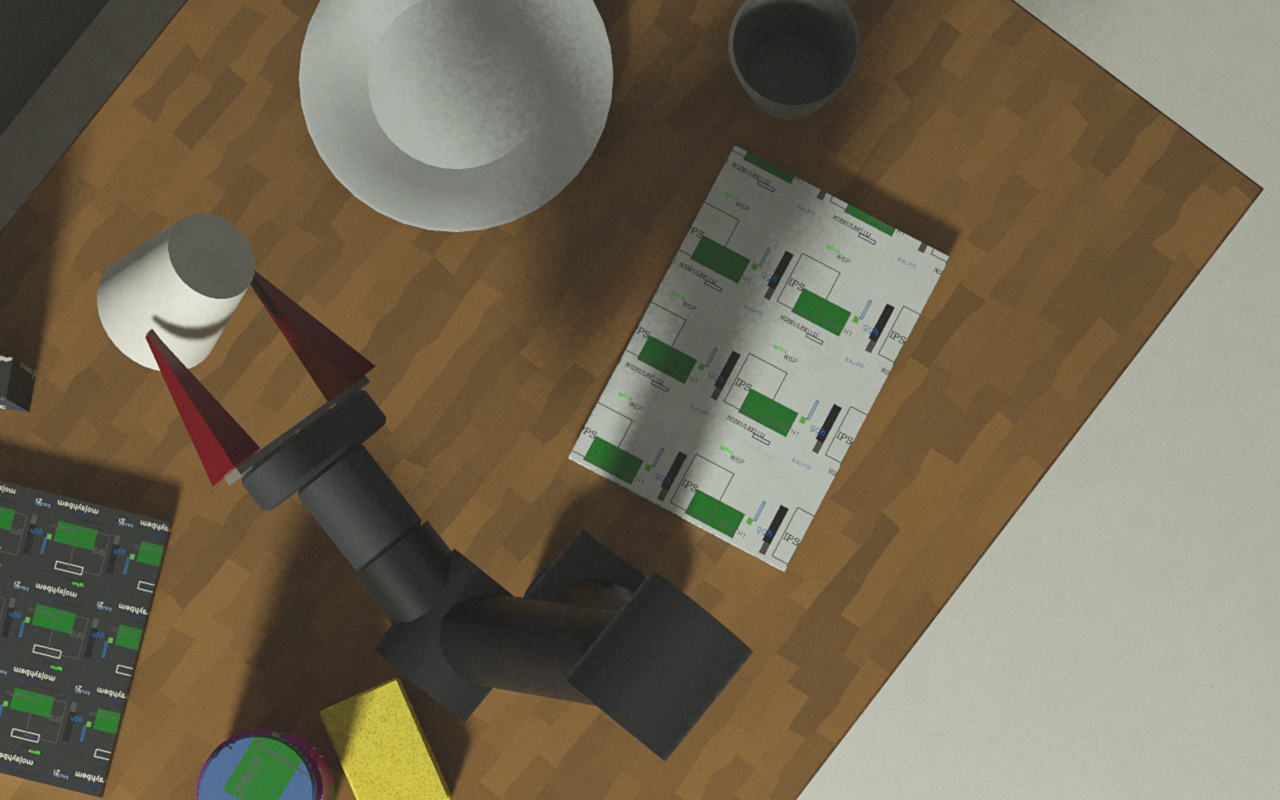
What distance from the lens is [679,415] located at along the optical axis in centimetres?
245.4

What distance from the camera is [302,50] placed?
247.4 centimetres

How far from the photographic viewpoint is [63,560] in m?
2.441

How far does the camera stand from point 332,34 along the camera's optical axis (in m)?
2.480

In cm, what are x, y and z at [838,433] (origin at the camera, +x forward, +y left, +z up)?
(245.2, -13.5, -2.3)

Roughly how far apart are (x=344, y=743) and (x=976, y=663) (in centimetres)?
100.2

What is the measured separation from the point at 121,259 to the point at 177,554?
25.0cm

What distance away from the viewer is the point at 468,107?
2.484m

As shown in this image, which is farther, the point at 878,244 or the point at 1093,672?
the point at 1093,672

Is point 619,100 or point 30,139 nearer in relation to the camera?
point 619,100

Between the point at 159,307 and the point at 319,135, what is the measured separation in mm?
255

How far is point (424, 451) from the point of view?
2.464m

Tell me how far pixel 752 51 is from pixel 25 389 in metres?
0.547

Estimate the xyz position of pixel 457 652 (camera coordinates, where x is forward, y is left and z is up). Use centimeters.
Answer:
(223.5, 11.3, -15.7)

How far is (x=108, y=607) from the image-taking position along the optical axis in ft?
7.997

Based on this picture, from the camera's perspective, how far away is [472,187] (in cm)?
247.3
